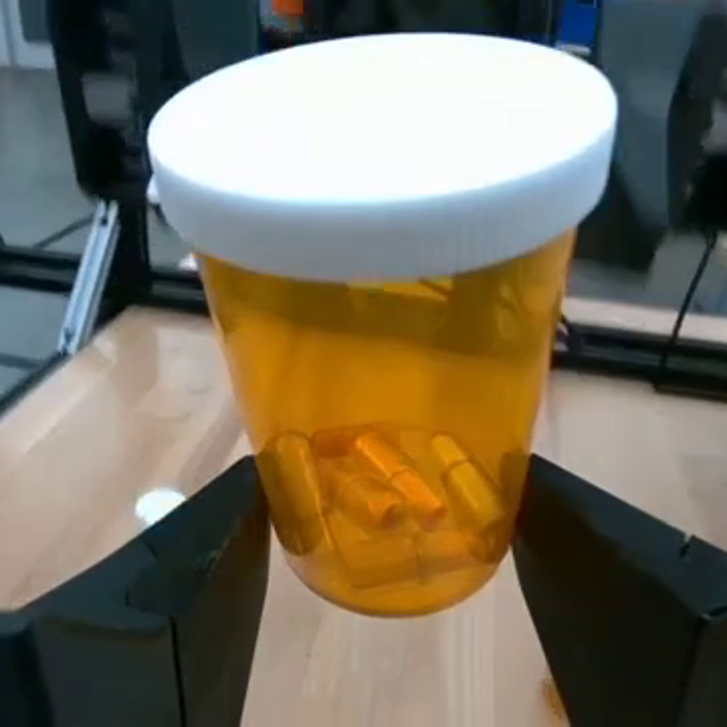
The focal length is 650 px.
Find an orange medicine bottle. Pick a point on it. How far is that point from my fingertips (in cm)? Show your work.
Where the fingertips would meet: pixel (384, 478), depth ≈ 10.9 cm
Orange medicine bottle: pixel (380, 162), depth ≈ 5.2 cm
Ahead = object depth − fingertip depth = 5.2 − 10.9 = -5.7 cm
Right of the fingertips ≈ -0.6 cm
Down from the fingertips ≈ -3.5 cm
Straight-line distance = √(ahead² + right² + down²) = √((-5.7)² + (-0.6)² + (-3.5)²) = 6.7 cm
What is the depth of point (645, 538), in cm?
7.3
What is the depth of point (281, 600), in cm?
36.4
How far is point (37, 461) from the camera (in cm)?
45.7
